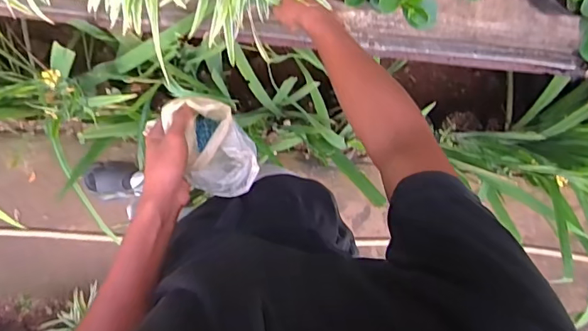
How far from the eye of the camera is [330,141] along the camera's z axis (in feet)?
3.513

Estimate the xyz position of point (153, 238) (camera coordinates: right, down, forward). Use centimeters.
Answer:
(-16.0, 8.3, 52.8)

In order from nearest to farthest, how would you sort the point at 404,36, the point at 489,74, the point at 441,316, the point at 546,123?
the point at 441,316
the point at 404,36
the point at 546,123
the point at 489,74

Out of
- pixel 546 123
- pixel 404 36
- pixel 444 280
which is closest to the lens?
pixel 444 280

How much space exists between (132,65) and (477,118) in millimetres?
1014

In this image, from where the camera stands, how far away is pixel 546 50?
0.933m

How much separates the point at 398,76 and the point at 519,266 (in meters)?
1.286

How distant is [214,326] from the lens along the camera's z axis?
1.100 ft

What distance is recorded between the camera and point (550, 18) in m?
0.896

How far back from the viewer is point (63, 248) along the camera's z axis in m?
1.584

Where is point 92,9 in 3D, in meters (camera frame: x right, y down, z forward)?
(-0.291, -0.225, 0.669)

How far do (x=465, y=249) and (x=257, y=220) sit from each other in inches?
11.15

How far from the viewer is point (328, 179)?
1.535 m

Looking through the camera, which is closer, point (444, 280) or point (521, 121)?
point (444, 280)

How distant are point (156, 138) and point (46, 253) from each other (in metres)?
1.254

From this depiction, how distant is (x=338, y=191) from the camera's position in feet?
5.102

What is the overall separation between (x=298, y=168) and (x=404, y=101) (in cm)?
101.0

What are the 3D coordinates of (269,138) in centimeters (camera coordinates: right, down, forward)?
(-7.9, -8.7, 150.9)

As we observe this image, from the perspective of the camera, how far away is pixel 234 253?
1.527ft

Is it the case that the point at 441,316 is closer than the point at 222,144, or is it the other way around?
the point at 441,316

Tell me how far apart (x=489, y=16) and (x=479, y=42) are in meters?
0.051

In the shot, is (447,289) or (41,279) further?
(41,279)

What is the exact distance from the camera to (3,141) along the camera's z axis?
1.463 meters
